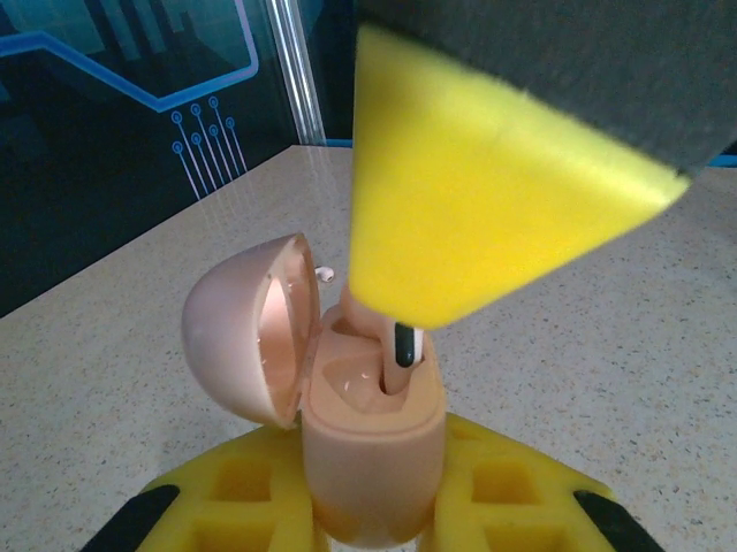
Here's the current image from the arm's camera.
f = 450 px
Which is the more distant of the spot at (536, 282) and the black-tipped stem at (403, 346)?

My answer is the spot at (536, 282).

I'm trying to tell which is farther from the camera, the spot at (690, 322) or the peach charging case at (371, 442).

That would be the spot at (690, 322).

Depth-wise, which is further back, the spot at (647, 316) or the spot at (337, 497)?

The spot at (647, 316), by depth.

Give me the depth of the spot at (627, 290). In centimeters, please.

Its depth is about 37.9 cm.

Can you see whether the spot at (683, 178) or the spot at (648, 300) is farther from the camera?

Looks like the spot at (648, 300).

